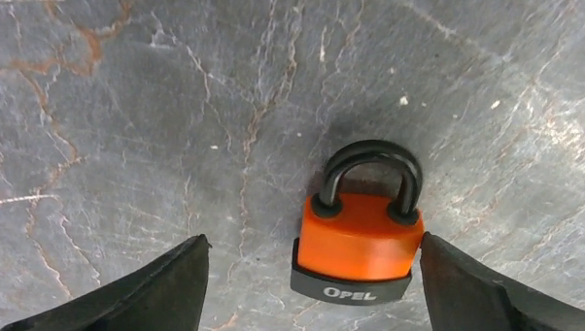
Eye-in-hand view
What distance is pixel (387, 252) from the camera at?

It's about 14.1 cm away.

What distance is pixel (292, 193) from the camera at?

It's about 15.5 cm away.

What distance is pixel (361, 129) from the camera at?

It's about 12.9 cm away.

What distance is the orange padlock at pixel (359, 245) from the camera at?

It's about 14.0 cm away.

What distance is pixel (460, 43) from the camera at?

It's about 10.5 cm away.

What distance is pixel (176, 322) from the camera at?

It's about 11.1 cm away.

